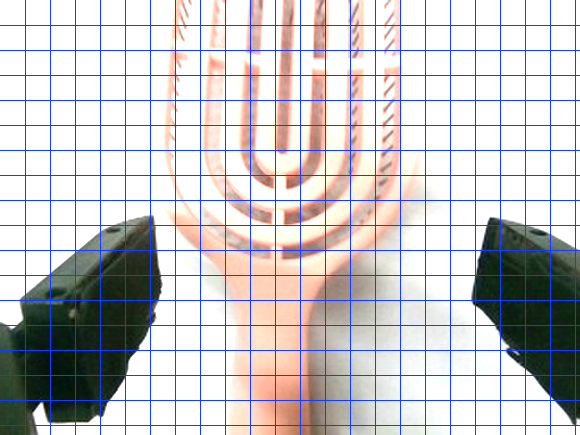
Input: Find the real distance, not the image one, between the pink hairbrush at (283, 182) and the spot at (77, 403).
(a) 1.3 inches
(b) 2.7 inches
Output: b
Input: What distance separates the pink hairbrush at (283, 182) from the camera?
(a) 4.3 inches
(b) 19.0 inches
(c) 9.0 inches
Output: a
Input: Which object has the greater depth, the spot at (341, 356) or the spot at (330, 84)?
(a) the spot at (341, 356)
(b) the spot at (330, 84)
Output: a
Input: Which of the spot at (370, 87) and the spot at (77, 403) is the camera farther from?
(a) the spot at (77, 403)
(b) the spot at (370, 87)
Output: b
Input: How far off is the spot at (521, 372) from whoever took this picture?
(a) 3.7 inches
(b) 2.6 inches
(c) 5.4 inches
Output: c
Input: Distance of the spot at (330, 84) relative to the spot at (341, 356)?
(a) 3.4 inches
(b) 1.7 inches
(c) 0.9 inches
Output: a
